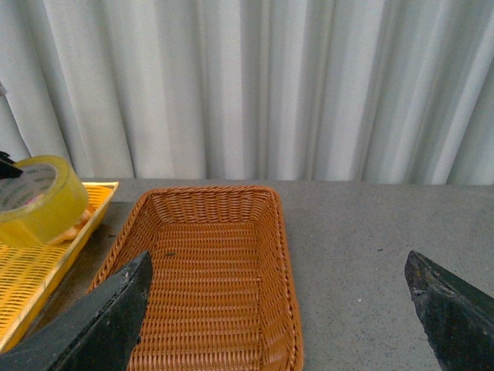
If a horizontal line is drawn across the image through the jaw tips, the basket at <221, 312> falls below it.
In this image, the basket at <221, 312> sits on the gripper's left.
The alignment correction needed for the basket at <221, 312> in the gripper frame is 0.04 meters left and 0.26 meters down.
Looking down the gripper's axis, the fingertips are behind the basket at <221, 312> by 0.19 meters.
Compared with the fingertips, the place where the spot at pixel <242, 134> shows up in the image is higher.
